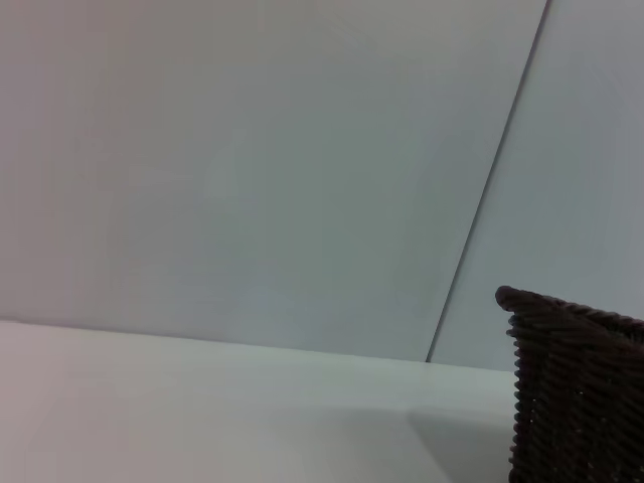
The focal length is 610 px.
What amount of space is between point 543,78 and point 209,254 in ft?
1.009

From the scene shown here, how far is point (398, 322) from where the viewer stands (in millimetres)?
561

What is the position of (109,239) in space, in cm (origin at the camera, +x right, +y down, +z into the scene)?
(-15.9, -0.3, 47.5)

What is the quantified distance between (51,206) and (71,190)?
1.9cm

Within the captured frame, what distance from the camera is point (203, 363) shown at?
0.492 meters

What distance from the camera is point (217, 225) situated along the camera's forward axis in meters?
0.490

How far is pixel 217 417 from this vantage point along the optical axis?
1.398ft

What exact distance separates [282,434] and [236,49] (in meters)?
0.275

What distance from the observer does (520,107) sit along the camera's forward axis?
51.0cm

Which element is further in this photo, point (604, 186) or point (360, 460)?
point (604, 186)

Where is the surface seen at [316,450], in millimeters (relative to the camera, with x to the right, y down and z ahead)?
(1, 139, 415)

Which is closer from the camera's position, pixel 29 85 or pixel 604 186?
pixel 29 85

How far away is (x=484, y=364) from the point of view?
0.605 m

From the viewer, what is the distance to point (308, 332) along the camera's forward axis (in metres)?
0.545

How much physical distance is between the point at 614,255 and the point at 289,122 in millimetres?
338

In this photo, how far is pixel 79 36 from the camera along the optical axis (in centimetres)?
42.2

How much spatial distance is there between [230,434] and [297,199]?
0.189m

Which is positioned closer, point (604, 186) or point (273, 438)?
point (273, 438)

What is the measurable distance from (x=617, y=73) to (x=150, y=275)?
42.0 centimetres

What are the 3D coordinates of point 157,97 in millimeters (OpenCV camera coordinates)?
(-114, -106, 446)

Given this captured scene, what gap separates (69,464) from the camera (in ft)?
1.144
